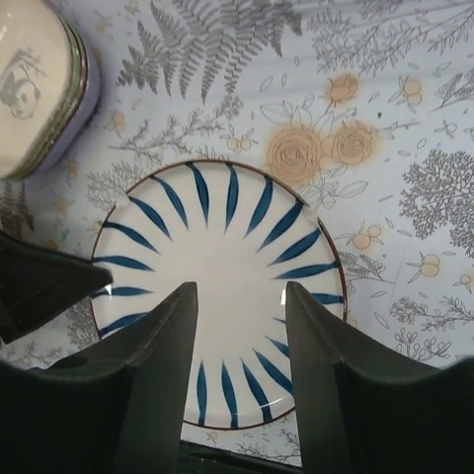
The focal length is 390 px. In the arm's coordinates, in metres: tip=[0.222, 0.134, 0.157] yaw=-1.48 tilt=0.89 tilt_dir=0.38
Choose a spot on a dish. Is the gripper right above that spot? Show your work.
Dish: pixel (211, 222)
Going straight down, the gripper lands at: (305, 262)
Offset right in the image ≈ -0.072 m
Offset up in the image ≈ 0.029 m
Image right, in the arm's axes = (cos(yaw), sin(yaw)) = (cos(-1.48), sin(-1.48)) = (0.091, -0.996)
Image up, in the arm's axes = (-sin(yaw), cos(yaw)) = (0.996, 0.091)
Move = offset right × image right + offset up × image up = -0.072 × (0.091, -0.996) + 0.029 × (0.996, 0.091) = (0.022, 0.074) m
New position = tip + move = (0.222, 0.134) + (0.022, 0.074) = (0.244, 0.208) m
Distance to move = √(0.022² + 0.074²) = 0.077 m
Lined up (within 0.02 m)? 0.077 ≥ 0.02, so no
